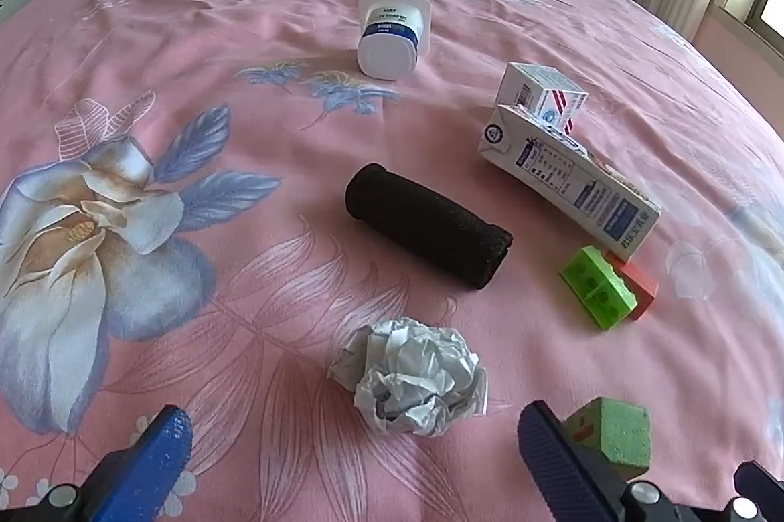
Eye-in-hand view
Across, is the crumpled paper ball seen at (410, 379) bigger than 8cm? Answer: No.
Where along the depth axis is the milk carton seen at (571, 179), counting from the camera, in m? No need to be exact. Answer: Roughly 0.21m.
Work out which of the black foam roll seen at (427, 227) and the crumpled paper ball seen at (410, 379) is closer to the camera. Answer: I'd say the crumpled paper ball.
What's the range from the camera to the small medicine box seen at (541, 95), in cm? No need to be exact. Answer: Its depth is about 25cm.
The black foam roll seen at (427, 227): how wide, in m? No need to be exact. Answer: 0.03m, roughly.
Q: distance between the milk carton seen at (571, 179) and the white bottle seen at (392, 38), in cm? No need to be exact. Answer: Just about 17cm.
